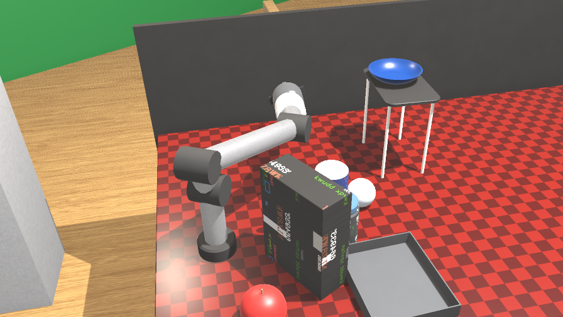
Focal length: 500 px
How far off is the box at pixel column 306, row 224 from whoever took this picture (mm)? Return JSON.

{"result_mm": 867}

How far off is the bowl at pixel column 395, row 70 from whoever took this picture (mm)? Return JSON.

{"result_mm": 1250}

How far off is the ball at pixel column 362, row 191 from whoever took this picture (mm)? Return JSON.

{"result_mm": 1114}

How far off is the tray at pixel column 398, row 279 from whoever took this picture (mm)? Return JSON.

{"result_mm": 966}

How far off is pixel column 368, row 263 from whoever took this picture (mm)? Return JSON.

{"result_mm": 1003}

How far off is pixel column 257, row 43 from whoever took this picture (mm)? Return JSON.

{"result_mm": 1364}

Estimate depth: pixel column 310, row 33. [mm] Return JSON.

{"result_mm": 1377}

